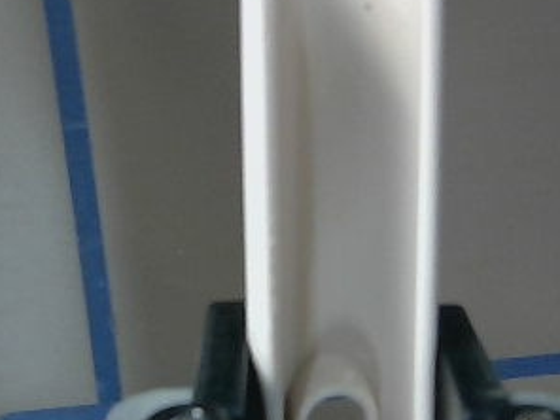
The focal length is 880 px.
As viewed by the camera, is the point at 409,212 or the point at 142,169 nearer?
the point at 409,212

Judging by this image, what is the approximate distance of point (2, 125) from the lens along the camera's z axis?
299mm

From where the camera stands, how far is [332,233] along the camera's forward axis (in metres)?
0.144

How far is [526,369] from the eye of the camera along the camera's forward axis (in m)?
0.356

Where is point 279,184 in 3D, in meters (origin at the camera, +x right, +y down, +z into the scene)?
(0.000, -0.004, 0.140)

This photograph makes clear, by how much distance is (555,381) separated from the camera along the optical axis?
1.176 feet

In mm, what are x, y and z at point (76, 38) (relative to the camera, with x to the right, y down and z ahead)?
(-69, -58, 291)

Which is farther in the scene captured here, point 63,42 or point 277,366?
point 63,42

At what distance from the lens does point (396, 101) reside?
0.139 metres

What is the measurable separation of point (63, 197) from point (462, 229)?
151mm

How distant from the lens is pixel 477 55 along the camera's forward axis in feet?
1.056

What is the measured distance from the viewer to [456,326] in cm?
14.2

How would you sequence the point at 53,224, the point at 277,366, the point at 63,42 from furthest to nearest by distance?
the point at 53,224, the point at 63,42, the point at 277,366

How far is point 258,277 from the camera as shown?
0.459 feet

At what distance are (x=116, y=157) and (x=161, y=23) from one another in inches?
1.97

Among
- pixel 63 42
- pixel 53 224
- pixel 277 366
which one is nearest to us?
pixel 277 366

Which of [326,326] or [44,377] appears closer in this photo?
[326,326]

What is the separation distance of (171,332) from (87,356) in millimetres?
32

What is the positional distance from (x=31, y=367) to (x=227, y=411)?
227 mm

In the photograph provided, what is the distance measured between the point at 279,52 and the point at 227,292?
0.198m

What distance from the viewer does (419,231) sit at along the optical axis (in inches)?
5.55

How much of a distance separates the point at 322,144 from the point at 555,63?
211 millimetres

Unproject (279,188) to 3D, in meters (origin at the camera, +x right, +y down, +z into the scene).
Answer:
(0.000, -0.004, 0.140)
